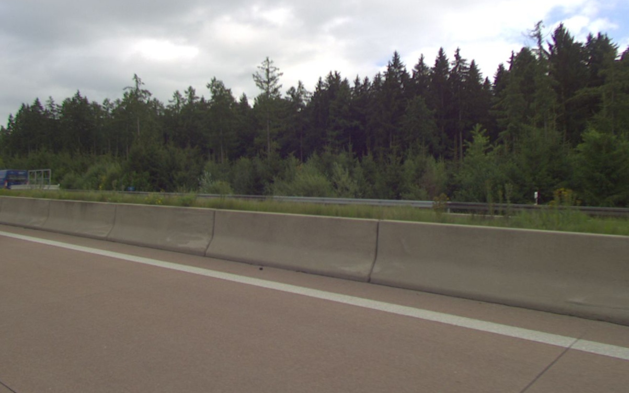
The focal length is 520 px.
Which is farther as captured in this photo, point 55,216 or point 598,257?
point 55,216

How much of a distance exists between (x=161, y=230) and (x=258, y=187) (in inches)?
1971

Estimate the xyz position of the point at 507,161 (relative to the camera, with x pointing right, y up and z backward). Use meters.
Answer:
(16.31, 2.96, -44.43)

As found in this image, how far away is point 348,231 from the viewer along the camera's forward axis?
24.4 feet

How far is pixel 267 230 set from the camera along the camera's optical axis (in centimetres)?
844

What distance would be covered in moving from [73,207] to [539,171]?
34633 millimetres

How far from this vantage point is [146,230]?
10.7 meters

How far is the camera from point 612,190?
3591cm

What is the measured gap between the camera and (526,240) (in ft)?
19.3

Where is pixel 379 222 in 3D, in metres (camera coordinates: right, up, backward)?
(0.88, -0.34, -7.12)

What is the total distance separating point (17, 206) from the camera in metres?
15.2

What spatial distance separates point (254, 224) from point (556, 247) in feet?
15.4

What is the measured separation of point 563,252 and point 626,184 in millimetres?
35164

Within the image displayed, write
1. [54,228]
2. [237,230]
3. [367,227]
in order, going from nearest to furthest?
[367,227]
[237,230]
[54,228]

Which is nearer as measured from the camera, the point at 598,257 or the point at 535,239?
the point at 598,257

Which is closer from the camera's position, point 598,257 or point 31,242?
point 598,257

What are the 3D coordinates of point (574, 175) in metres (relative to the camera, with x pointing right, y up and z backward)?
(21.41, 1.74, -43.53)

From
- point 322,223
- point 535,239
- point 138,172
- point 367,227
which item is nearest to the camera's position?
point 535,239

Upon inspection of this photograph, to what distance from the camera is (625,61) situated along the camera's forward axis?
236ft

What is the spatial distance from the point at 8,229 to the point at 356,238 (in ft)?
38.9

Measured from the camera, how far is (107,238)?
1147 cm

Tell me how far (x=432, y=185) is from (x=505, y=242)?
4395cm

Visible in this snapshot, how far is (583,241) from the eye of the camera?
5.49m
